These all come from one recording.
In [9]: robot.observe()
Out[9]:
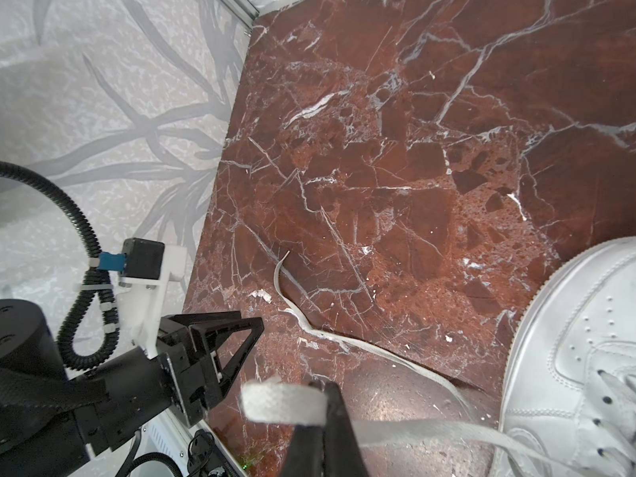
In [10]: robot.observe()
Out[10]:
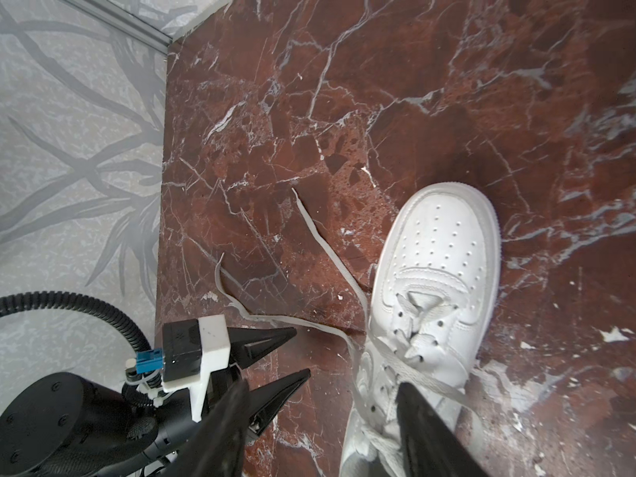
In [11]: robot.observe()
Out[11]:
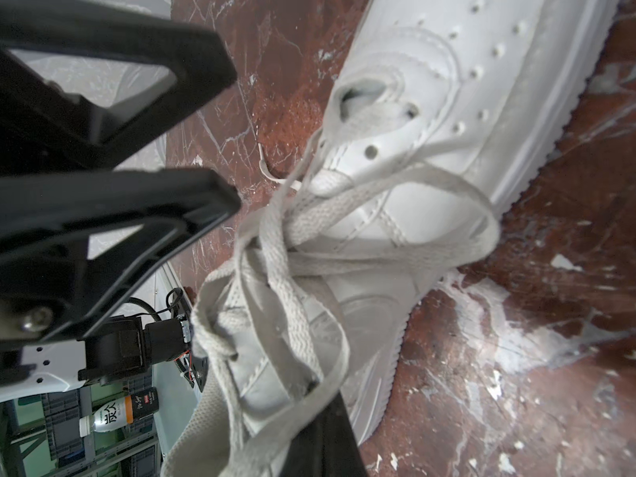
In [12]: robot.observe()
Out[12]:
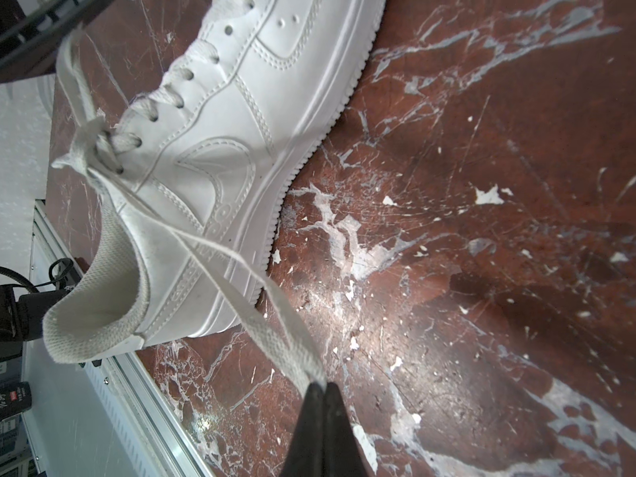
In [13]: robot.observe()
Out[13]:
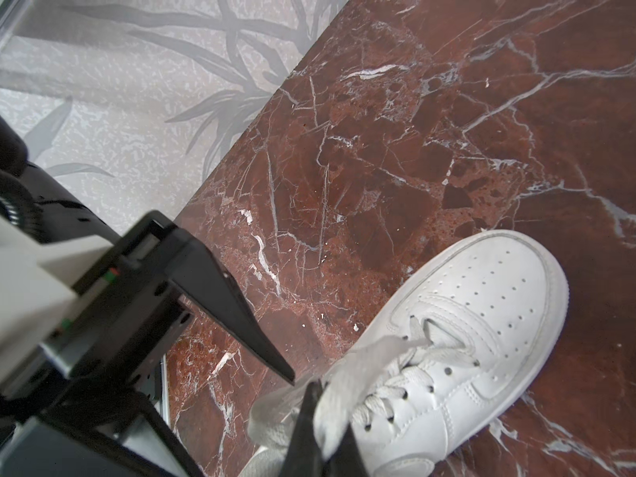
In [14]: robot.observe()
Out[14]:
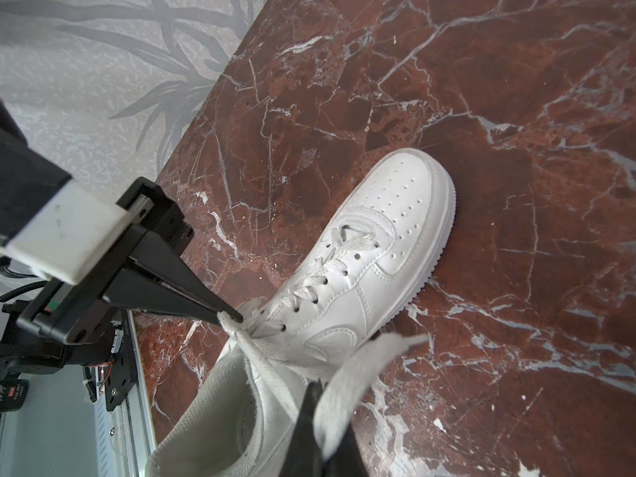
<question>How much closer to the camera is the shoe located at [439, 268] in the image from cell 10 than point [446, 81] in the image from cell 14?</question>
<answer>73 millimetres</answer>
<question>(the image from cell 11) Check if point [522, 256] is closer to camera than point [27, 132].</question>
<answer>no</answer>
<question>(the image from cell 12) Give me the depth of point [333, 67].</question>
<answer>147 millimetres</answer>
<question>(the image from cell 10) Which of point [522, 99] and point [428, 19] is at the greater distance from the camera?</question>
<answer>point [428, 19]</answer>
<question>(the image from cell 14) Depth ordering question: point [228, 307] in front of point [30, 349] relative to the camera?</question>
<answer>yes</answer>
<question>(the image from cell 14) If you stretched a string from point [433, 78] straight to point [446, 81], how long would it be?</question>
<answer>16 millimetres</answer>
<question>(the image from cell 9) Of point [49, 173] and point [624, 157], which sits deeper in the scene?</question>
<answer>point [49, 173]</answer>
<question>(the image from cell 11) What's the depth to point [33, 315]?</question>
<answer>75 millimetres</answer>
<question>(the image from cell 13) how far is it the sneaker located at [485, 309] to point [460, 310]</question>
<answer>13 millimetres</answer>
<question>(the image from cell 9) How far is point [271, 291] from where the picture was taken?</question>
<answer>414 millimetres</answer>
